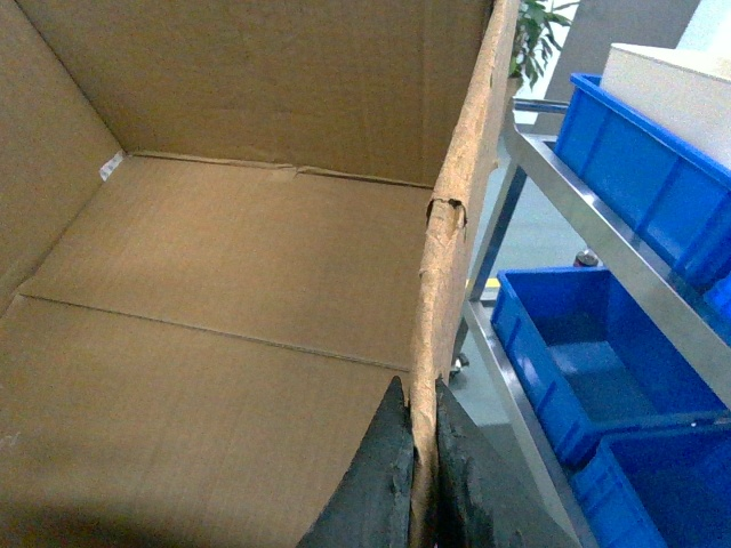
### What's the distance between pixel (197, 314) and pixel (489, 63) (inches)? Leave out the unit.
9.5

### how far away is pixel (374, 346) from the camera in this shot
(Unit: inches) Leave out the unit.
11.1

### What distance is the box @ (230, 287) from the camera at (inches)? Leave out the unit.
12.3

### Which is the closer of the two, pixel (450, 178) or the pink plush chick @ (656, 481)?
not in the image

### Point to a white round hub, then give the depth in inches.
not in view

